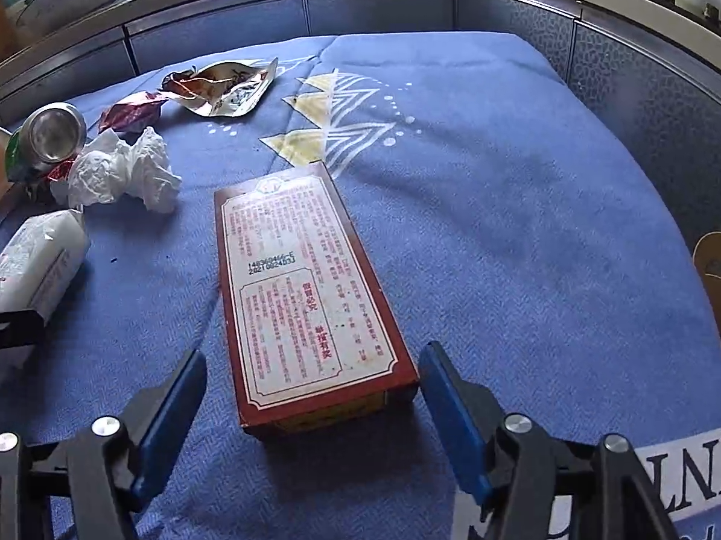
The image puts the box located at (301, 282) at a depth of 135 mm.
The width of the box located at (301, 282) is 56 mm.
